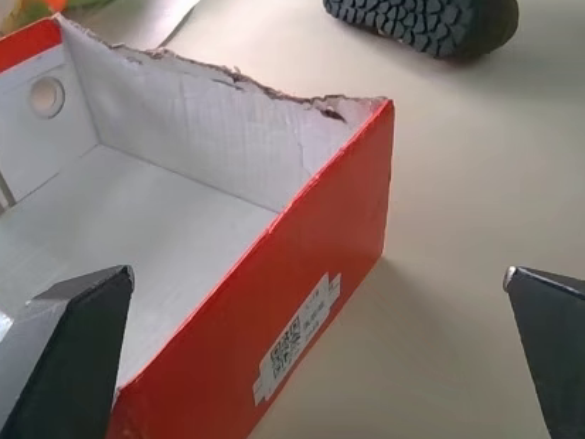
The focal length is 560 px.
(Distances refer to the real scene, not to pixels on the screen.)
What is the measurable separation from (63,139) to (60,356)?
26.7 cm

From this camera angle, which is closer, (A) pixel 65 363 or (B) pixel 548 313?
(A) pixel 65 363

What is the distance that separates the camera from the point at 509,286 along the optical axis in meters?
0.11

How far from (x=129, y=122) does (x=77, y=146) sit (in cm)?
3.5

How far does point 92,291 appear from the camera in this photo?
8.6 centimetres

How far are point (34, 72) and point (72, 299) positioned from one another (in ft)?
0.82

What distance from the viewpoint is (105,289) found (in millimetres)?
92

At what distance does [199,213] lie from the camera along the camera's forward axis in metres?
0.29

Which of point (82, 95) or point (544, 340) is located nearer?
point (544, 340)

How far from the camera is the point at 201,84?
26.7 cm

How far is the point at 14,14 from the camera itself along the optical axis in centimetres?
42.2

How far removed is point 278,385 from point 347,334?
0.134 ft

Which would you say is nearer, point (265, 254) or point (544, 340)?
point (544, 340)

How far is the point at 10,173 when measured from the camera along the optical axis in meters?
0.29

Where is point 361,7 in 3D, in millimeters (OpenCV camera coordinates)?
(48, -146, 397)

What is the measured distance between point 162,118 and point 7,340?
23.8cm

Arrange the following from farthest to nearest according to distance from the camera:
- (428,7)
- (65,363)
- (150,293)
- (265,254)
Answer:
(428,7), (150,293), (265,254), (65,363)

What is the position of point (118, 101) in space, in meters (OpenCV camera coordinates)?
(-0.095, -0.064, 0.306)

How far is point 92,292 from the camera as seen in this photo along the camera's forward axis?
8.5cm

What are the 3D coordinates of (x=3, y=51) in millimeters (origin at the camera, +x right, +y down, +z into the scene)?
(-143, -83, 276)

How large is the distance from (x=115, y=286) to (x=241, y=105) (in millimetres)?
175

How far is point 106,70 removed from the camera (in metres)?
0.30

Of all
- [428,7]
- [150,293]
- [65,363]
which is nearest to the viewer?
[65,363]
